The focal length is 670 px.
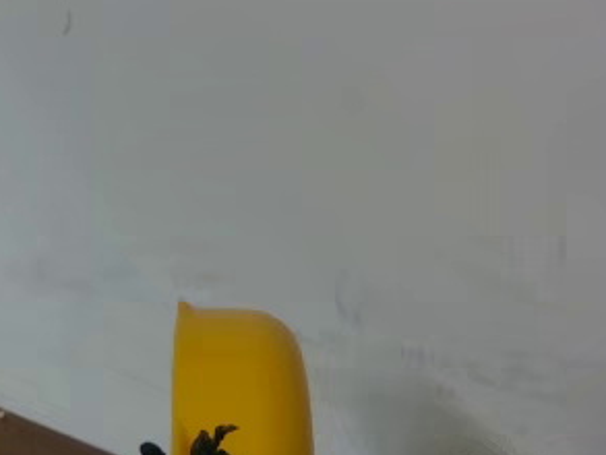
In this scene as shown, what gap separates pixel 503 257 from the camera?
10.25 inches

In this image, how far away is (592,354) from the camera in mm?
261

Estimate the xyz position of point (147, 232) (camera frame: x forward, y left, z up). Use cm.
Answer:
(33.9, 8.0, -0.2)

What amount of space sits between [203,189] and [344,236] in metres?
0.070

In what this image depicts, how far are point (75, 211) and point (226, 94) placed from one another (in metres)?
0.128

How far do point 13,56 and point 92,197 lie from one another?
0.084 metres

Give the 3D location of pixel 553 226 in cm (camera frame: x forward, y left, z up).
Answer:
(24.8, -8.2, 0.0)

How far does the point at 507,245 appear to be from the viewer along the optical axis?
25.8 centimetres

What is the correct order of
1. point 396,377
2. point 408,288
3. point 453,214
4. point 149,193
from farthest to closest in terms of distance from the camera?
point 149,193 > point 396,377 > point 408,288 > point 453,214

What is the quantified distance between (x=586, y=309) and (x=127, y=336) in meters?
0.239

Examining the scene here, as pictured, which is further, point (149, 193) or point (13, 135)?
point (13, 135)

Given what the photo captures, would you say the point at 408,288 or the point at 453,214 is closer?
the point at 453,214

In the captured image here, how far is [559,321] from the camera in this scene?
0.857ft

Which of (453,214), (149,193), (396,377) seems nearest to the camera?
(453,214)

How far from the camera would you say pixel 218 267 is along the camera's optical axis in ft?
1.070

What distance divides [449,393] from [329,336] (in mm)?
56

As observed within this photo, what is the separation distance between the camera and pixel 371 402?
1.042 feet

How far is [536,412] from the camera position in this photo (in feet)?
0.923

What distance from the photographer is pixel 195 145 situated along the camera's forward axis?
30.3 cm

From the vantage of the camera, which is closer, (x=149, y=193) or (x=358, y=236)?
(x=358, y=236)

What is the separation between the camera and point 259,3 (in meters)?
0.262

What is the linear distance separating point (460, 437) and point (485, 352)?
0.155 feet

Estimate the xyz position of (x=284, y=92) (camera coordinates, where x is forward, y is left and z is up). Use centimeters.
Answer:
(27.2, 0.8, 5.3)
